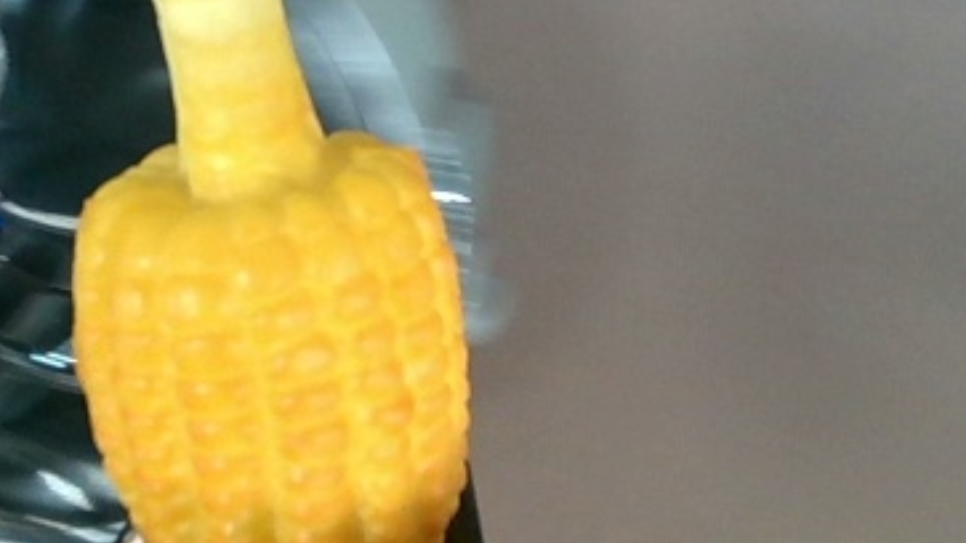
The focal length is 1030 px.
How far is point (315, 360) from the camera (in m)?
0.112
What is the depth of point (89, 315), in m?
0.118
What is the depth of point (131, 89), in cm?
35.6
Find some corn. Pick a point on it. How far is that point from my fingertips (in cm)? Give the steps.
Where the fingertips would meet: pixel (314, 507), depth ≈ 16.4 cm
Corn: pixel (264, 275), depth ≈ 11.0 cm
Ahead = object depth - fingertip depth = 11.0 - 16.4 = -5.4 cm
Right of the fingertips ≈ -0.2 cm
Down from the fingertips ≈ -4.4 cm
Distance = √(ahead² + right² + down²) = √((-5.4)² + (-0.2)² + (-4.4)²) = 7.0 cm
